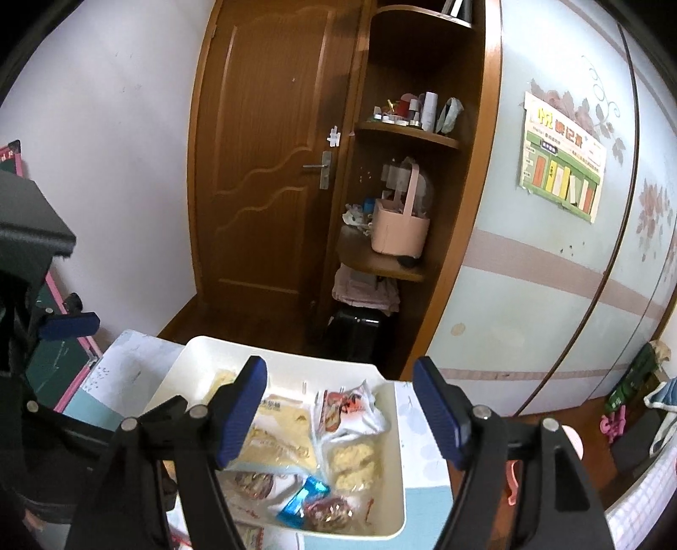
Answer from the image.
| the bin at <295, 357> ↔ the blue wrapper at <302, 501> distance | 7.9 inches. |
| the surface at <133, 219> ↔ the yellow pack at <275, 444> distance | 45.6 inches. |
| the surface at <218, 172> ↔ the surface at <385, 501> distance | 58.5 inches. |
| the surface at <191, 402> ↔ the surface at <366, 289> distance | 33.8 inches. |
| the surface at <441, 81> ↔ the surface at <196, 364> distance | 43.1 inches. |
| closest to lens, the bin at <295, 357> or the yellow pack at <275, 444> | The yellow pack. |
